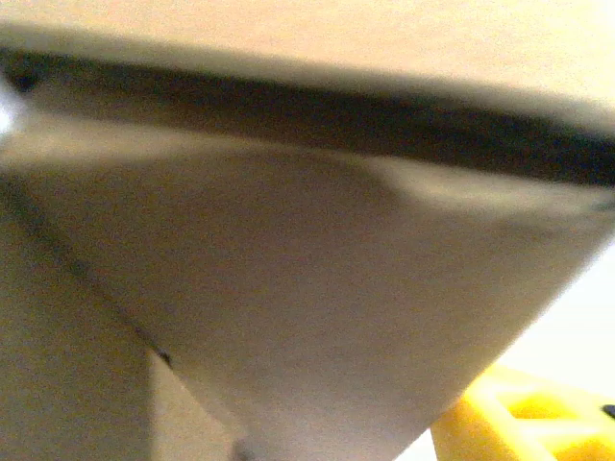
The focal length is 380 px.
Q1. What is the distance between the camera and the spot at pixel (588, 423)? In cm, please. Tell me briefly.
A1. The depth of the spot at pixel (588, 423) is 5.9 cm.

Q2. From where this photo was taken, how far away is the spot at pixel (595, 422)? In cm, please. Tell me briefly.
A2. The spot at pixel (595, 422) sits 5.9 cm from the camera.

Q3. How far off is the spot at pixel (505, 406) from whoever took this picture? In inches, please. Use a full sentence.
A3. The range from the camera to the spot at pixel (505, 406) is 2.8 in.

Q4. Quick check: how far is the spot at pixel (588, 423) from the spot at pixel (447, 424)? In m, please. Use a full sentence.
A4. The 3D distance between the spot at pixel (588, 423) and the spot at pixel (447, 424) comes to 0.025 m.

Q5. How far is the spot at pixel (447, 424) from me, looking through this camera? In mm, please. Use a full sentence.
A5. The spot at pixel (447, 424) has a depth from the camera of 77 mm.

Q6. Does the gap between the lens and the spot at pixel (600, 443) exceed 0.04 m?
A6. Yes

